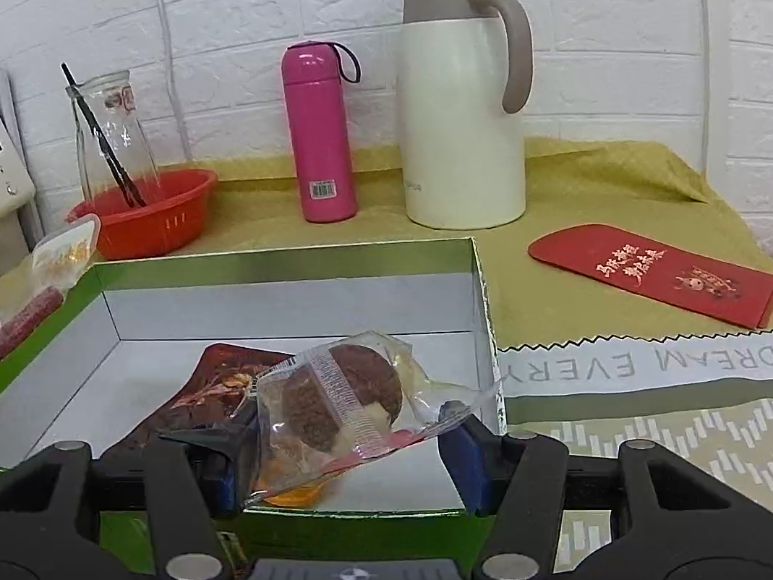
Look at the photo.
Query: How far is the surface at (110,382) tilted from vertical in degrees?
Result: 89
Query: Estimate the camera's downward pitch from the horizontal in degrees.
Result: 27
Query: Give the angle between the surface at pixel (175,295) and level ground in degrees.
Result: 87
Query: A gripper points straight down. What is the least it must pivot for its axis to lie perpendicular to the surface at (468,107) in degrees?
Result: 86
